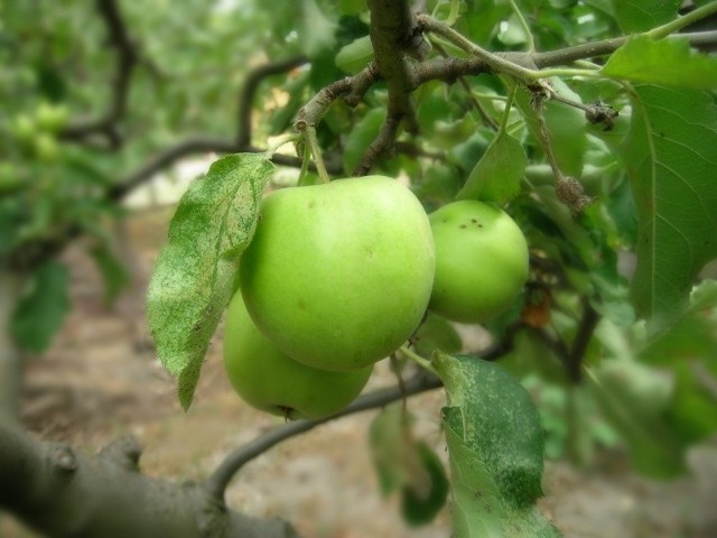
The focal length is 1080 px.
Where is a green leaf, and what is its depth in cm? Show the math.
Location: (203, 263)
Edge pixels: (183, 405), (239, 154)
Size in pixels = sqrt((239 - 183)^2 + (405 - 154)^2) = 257 px
Physical size ≈ 8.6 cm
Depth = focal length * physical size / size in pixels = 1080 * 8.6 / 257 = 36.1 cm
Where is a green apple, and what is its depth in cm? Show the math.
Location: (338, 270)
Edge pixels: (271, 340), (412, 194)
Size in pixels = sqrt((412 - 271)^2 + (340 - 194)^2) = 203 px
Physical size ≈ 6.8 cm
Depth = focal length * physical size / size in pixels = 1080 * 6.8 / 203 = 36.2 cm
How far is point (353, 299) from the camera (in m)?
0.360
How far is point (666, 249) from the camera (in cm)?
41.1
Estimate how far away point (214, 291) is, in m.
0.349
